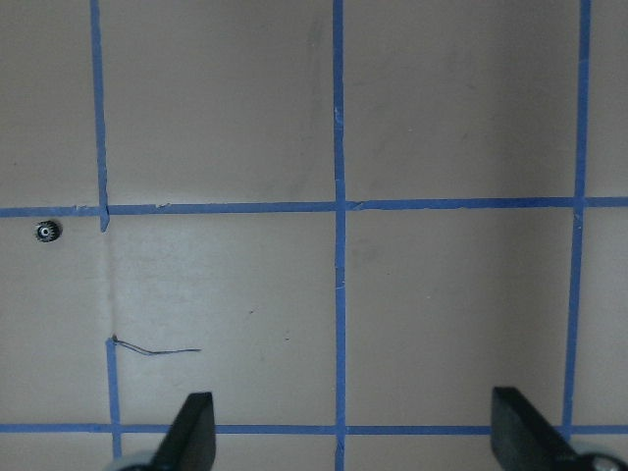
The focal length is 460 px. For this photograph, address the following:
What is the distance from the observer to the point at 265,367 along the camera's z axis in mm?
485

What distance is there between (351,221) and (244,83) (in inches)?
6.87

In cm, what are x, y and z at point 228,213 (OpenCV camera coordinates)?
(-9.1, -2.3, 47.0)

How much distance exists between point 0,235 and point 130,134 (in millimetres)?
180

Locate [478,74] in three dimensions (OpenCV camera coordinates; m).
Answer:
(0.158, -0.157, 0.445)

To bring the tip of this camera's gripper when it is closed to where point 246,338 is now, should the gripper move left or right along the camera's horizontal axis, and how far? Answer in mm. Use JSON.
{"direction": "left", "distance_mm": 85}

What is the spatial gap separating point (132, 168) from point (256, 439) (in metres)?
0.316

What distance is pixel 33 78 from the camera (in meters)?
0.466

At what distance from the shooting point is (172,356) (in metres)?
0.488

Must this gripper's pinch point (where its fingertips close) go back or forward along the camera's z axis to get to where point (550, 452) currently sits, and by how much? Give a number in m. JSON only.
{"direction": "back", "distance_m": 0.051}

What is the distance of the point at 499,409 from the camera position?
13.8 centimetres

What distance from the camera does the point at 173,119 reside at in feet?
1.519

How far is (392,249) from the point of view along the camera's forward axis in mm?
466

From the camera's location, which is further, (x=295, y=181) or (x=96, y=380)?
(x=96, y=380)

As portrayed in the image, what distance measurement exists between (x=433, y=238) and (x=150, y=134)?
12.07 inches

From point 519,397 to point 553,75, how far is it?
1.331 ft

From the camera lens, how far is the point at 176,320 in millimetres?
484

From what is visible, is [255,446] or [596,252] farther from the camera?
[255,446]

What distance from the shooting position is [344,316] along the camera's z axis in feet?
1.559

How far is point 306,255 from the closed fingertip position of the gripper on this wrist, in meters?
0.314

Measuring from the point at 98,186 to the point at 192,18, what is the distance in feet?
0.644

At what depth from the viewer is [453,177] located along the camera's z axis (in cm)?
45.6

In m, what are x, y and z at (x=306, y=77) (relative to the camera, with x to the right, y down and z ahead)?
(-0.009, -0.157, 0.453)

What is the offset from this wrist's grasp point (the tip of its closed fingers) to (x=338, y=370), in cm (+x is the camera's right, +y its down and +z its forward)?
(1.1, 8.5, 32.1)
